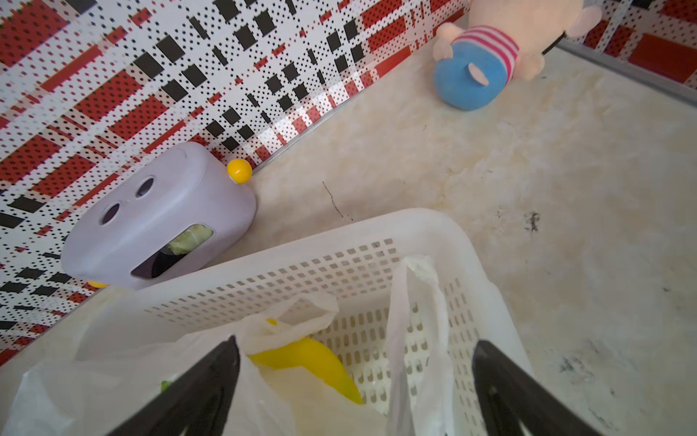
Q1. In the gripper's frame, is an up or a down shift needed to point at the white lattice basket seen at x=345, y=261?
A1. Down.

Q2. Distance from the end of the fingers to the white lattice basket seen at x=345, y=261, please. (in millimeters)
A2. About 116 millimeters.

